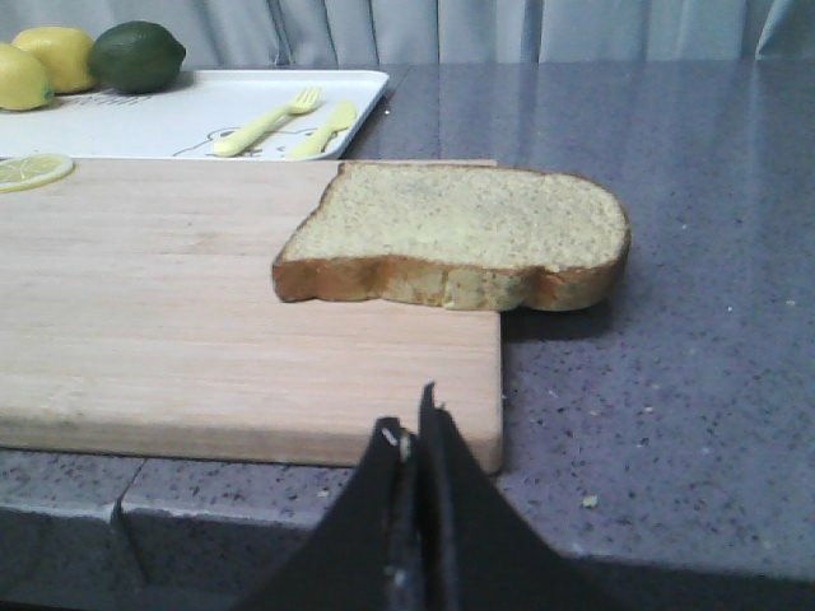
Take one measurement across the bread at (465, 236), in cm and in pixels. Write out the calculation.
True size ≈ 13.9 cm
Opposite edges: (297, 229), (628, 244)
Size in the image = √((628 − 297)² + (244 − 229)²) = 331 px
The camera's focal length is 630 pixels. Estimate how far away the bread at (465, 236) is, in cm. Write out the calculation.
Depth = focal length × true size / size in the image = 630 × 13.9 / 331 = 26.5 cm
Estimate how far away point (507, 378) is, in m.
0.235
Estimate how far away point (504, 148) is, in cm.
46.3
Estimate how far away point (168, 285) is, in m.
0.271
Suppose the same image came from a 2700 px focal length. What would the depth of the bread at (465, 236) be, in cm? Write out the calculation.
Depth = focal length × true size / size in the image = 2700 × 13.9 / 331 = 113.4 cm
